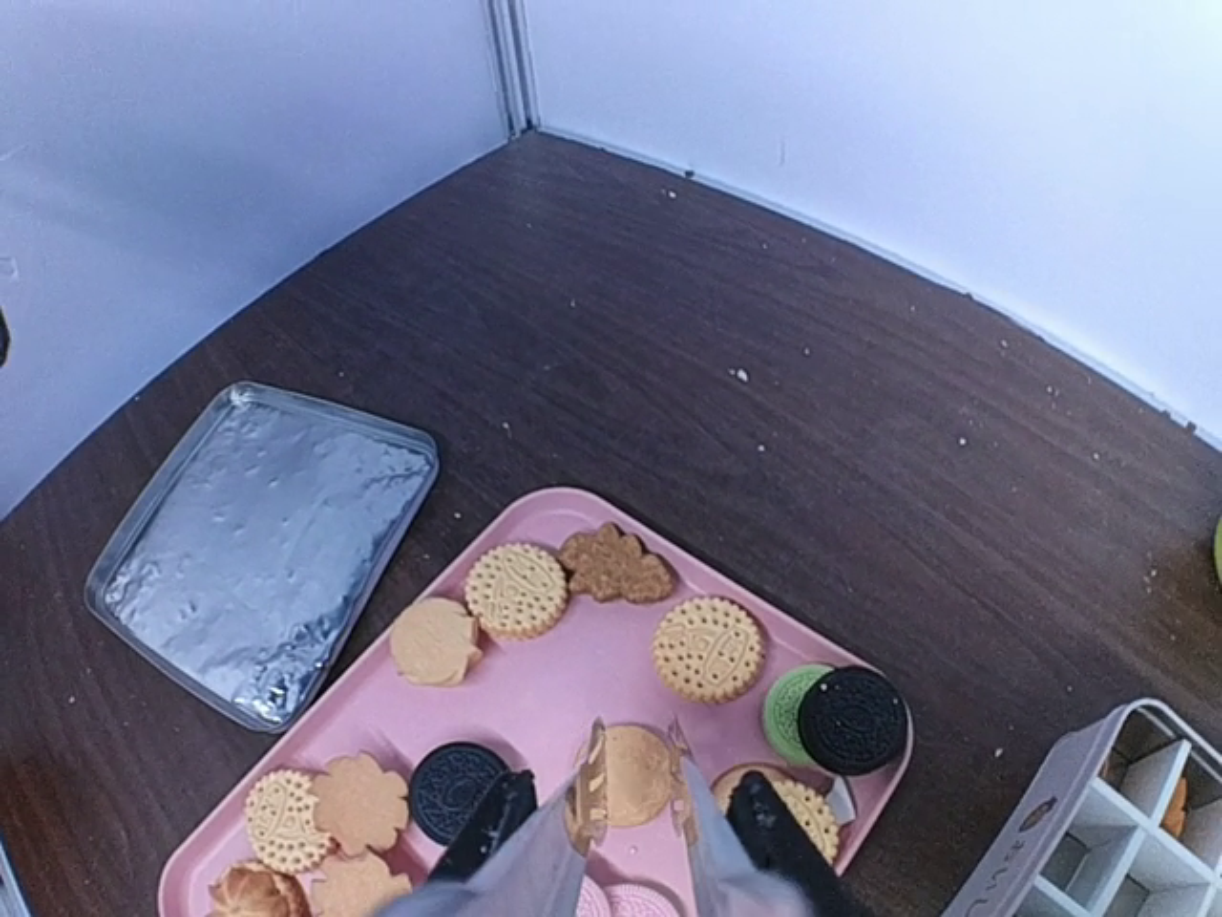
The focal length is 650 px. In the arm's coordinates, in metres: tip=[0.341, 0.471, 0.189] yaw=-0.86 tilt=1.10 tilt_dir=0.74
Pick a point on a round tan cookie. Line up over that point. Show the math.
Round tan cookie: pixel (640, 774)
Going straight down, the gripper lands at: (654, 861)
Offset right in the image ≈ -0.006 m
Offset up in the image ≈ 0.036 m
Image right, in the arm's axes = (cos(yaw), sin(yaw)) = (cos(-0.86), sin(-0.86)) = (0.652, -0.758)
Image up, in the arm's axes = (-sin(yaw), cos(yaw)) = (0.758, 0.652)
Move = offset right · image right + offset up · image up = -0.006 · (0.652, -0.758) + 0.036 · (0.758, 0.652) = (0.023, 0.028) m
Goal = tip + move = (0.341, 0.471) + (0.023, 0.028) = (0.364, 0.499) m
Distance to move = √(0.023² + 0.028²) = 0.036 m
Lined up before the move (within 0.02 m)? 0.036 ≥ 0.02, so no
